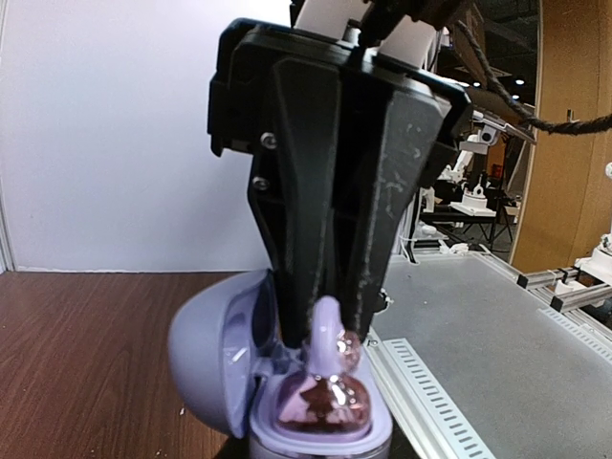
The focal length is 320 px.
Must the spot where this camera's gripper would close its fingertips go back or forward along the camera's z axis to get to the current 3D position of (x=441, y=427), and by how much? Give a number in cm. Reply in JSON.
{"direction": "forward", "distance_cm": 20.5}

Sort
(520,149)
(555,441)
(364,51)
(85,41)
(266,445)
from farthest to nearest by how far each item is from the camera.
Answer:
1. (520,149)
2. (85,41)
3. (555,441)
4. (364,51)
5. (266,445)

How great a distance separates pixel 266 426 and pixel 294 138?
70 millimetres

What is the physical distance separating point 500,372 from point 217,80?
1.558 ft

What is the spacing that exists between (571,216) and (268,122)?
2.896 meters

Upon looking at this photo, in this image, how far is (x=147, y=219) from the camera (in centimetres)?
62.4

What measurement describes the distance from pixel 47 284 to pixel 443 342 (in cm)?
75.5

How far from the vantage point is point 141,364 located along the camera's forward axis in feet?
1.181

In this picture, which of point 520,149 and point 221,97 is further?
point 520,149

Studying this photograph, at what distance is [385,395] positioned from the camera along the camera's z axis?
1.153ft

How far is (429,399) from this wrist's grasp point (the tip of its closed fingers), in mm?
319

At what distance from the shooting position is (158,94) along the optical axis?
54.8 cm

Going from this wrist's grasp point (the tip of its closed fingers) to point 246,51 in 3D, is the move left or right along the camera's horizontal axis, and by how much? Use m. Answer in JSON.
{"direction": "left", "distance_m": 0.022}

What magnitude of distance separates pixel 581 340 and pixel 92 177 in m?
1.024

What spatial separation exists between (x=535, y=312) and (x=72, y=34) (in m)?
1.121

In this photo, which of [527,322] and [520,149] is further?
[520,149]

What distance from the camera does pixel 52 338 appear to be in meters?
0.363

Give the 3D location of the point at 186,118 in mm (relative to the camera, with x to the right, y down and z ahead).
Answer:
(-253, -241, 577)

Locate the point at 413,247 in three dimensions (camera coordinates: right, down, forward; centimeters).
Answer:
(24.7, 2.0, 77.5)

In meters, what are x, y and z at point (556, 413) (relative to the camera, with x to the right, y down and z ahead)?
(0.311, 0.224, 0.291)

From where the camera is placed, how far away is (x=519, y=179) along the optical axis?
3.351m

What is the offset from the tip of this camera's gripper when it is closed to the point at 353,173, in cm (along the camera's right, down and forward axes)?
(1.3, -7.7, 2.4)

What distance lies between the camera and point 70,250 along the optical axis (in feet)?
1.972

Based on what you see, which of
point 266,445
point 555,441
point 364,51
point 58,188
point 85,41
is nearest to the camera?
point 266,445

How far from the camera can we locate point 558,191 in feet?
7.124

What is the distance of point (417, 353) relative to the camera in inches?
16.81

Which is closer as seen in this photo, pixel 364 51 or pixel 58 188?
pixel 364 51
